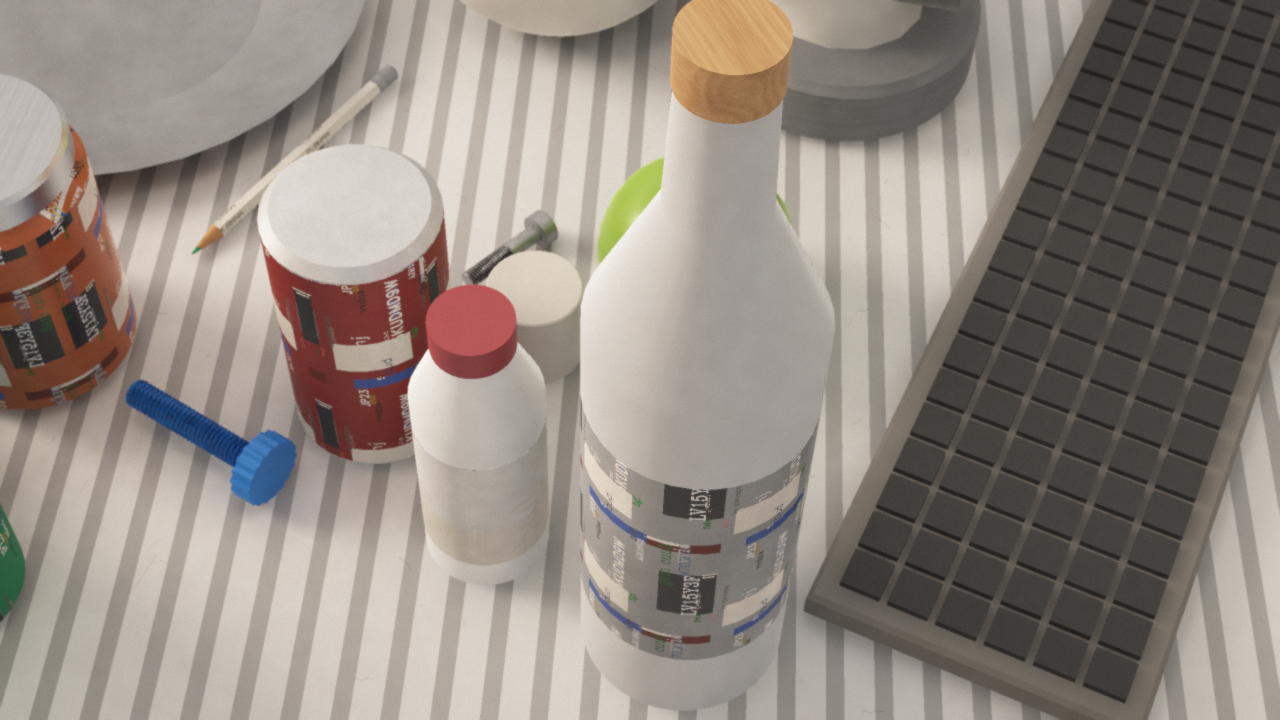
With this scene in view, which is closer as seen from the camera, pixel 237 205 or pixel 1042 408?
pixel 1042 408

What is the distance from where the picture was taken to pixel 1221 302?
0.782 metres

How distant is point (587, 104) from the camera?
861mm

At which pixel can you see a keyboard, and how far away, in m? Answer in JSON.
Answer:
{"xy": [1085, 375], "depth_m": 0.757}

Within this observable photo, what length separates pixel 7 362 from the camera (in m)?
0.719

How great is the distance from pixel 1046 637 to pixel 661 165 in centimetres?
23.8

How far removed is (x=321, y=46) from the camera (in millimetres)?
856

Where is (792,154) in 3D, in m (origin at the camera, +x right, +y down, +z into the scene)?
(0.070, -0.094, 0.846)

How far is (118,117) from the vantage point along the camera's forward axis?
841mm

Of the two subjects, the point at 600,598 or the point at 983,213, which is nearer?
the point at 600,598

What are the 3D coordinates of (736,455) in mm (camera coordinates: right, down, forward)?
(28, 28, 545)

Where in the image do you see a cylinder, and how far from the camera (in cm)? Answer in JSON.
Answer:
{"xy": [544, 308], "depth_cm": 73.7}

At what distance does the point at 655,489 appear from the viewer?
56.4 centimetres

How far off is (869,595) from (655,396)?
0.648 feet

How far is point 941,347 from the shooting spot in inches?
30.08

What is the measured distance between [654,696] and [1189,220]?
325 mm

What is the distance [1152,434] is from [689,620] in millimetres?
226

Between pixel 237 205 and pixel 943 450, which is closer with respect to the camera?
pixel 943 450

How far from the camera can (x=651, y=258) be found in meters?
0.514
